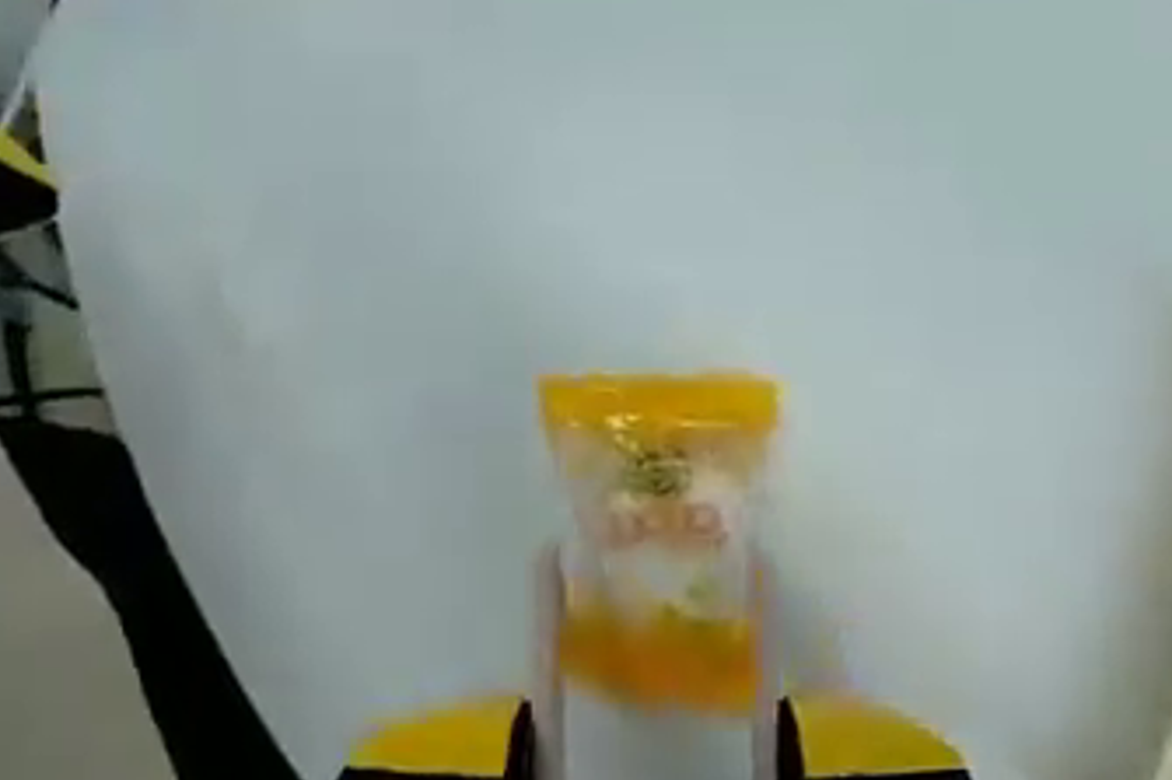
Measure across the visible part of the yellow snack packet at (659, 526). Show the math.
Real size: about 7.4 cm
Endpoints: (659, 376), (659, 704)
Apparent size = 704 - 376 = 328 px
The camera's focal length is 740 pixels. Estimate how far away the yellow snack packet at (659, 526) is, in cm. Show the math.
Depth = focal length * real size / apparent size = 740 * 7.4 / 328 = 16.7 cm
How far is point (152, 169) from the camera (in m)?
0.27
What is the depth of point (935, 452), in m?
0.15
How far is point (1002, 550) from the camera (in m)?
0.15
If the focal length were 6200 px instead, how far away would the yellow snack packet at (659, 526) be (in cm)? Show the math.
Depth = focal length * real size / apparent size = 6200 * 7.4 / 328 = 139.9 cm
